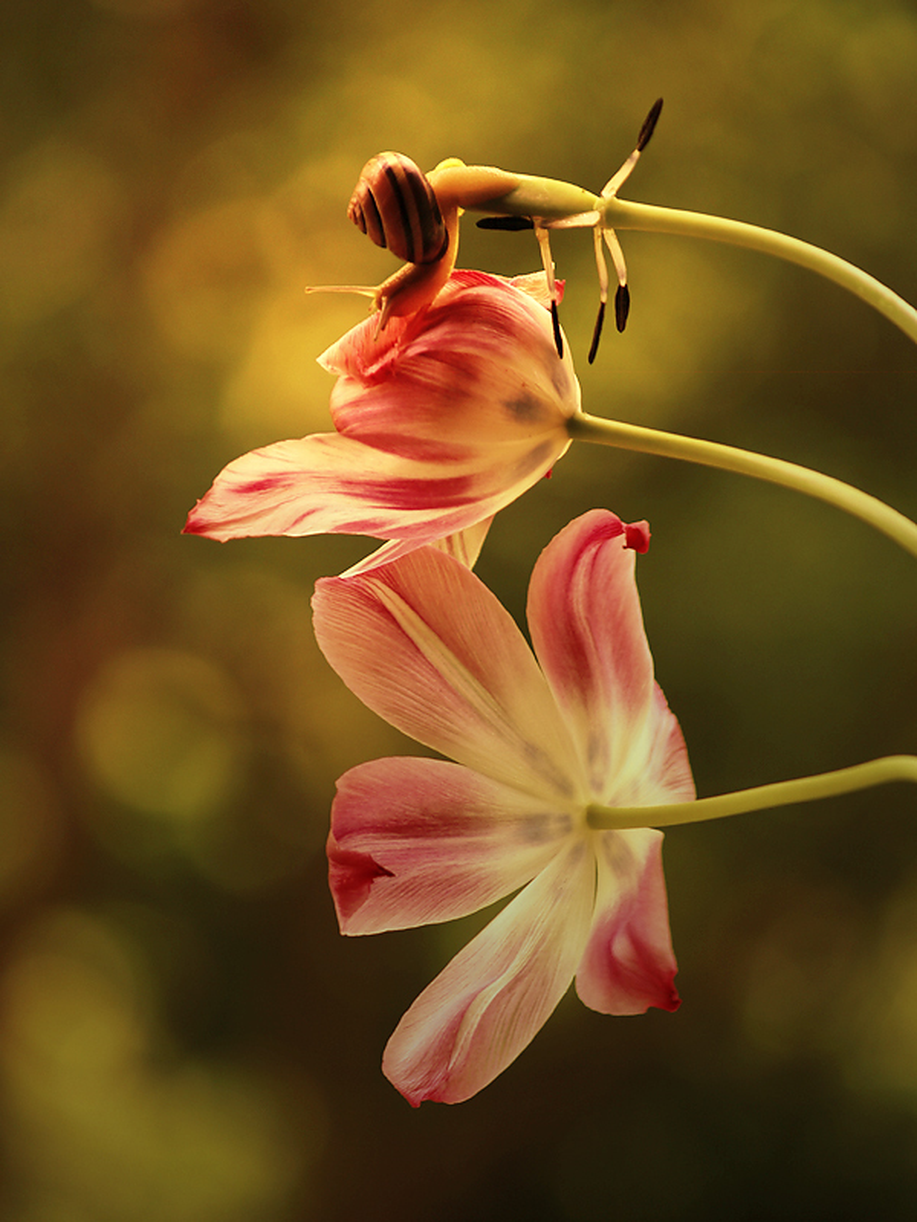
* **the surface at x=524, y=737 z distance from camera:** 31.3 centimeters
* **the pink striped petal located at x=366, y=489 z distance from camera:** 28.8 centimeters
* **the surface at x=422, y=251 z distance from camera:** 27.9 centimeters
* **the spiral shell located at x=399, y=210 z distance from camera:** 27.5 centimeters
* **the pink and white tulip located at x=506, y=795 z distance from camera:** 30.9 centimeters
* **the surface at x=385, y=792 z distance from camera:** 29.8 centimeters
